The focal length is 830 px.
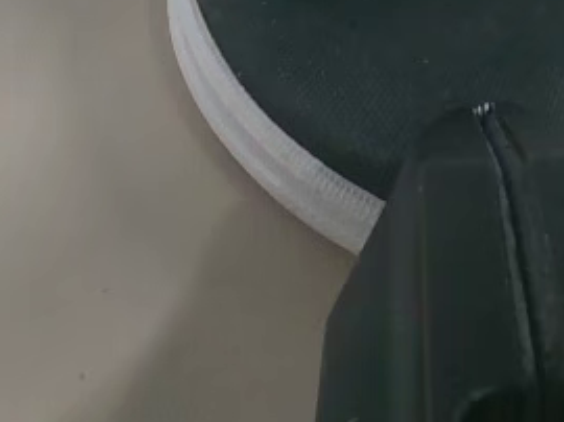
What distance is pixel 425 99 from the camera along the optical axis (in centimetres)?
10.5

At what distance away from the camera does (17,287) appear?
110mm

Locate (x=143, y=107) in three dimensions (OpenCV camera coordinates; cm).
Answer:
(-2.0, -1.5, 12.5)

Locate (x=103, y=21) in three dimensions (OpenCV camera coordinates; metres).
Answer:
(-0.029, -0.031, 0.137)

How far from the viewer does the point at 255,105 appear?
10.9cm

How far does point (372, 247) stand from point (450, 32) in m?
0.043

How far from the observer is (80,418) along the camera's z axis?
3.94 inches

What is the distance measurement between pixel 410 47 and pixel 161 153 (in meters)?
0.038

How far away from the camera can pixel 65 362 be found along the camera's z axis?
4.09 inches

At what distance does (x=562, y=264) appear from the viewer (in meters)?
0.061

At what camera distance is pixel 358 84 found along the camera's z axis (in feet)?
0.356

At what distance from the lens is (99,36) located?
0.135 meters

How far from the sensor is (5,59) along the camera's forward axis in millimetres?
133

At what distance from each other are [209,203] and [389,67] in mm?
30

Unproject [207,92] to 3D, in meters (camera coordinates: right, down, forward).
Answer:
(-0.010, -0.017, 0.118)

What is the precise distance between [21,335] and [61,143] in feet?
0.096
